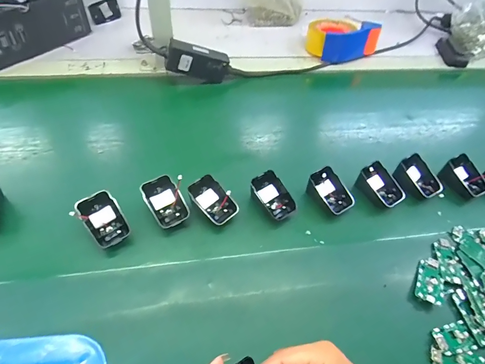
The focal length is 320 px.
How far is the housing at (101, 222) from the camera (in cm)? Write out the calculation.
Edges: (83, 197), (120, 242)
Physical span ~ 7.3 cm
Span in pixels = sqrt((120 - 83)**2 + (242 - 197)**2) = 58 px
Distance from the camera = focal length * physical span / span in pixels = 320 * 7.3 / 58 = 40.3 cm
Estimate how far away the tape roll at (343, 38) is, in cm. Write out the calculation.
Edges: (305, 37), (377, 44)
Physical span ~ 16.3 cm
Span in pixels = sqrt((377 - 305)**2 + (44 - 37)**2) = 72 px
Distance from the camera = focal length * physical span / span in pixels = 320 * 16.3 / 72 = 72.4 cm
